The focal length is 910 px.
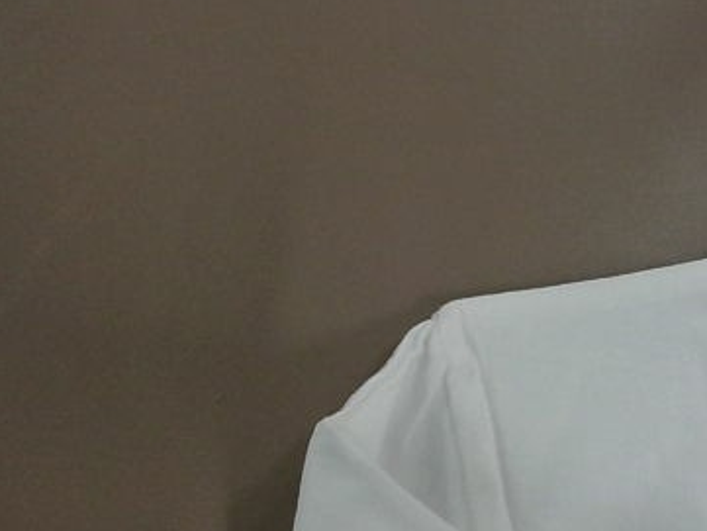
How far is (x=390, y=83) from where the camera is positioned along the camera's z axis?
305mm

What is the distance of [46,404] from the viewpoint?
26.4cm

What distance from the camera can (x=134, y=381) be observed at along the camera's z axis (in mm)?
268

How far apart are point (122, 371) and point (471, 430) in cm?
10.3

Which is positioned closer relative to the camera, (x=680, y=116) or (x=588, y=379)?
(x=588, y=379)

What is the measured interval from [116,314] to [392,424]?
88 mm

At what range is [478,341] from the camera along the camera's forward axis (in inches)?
10.98

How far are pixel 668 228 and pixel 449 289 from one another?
78mm

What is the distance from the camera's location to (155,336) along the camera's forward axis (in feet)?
0.895

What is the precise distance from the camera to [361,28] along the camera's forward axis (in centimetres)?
31.1

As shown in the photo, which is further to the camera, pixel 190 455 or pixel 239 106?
pixel 239 106

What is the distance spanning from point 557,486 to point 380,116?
0.130 m

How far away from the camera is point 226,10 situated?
308mm

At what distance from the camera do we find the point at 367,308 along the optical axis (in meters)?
0.281

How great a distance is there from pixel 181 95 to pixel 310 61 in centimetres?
4.4

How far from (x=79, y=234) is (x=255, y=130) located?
0.063 meters

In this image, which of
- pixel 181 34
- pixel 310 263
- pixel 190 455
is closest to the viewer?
pixel 190 455

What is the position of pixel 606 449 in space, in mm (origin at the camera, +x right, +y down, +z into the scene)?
(76, 55, 273)

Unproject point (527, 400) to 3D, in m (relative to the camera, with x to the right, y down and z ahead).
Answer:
(0.053, 0.041, 0.275)

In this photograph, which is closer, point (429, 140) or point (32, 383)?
point (32, 383)

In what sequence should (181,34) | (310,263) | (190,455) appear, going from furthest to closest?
(181,34) > (310,263) > (190,455)

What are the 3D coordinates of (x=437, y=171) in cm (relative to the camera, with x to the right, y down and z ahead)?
(2.8, -3.1, 29.7)

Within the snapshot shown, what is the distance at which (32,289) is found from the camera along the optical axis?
0.899 ft
